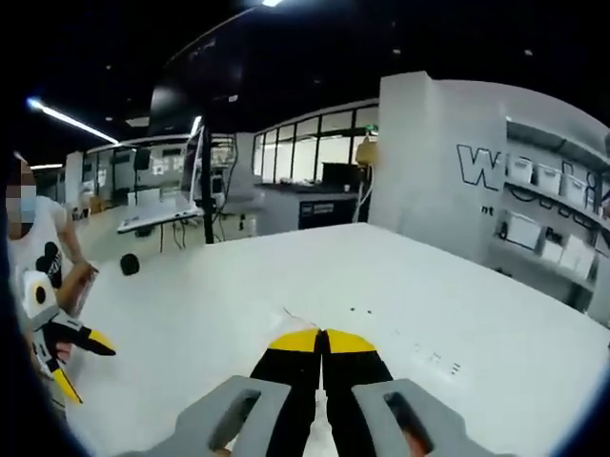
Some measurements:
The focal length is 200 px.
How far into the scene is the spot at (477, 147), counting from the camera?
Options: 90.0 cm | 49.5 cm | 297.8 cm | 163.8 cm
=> 163.8 cm
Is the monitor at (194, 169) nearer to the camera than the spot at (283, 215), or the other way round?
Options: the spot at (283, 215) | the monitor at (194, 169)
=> the monitor at (194, 169)
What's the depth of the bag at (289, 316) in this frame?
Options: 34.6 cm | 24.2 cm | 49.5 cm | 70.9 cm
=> 34.6 cm
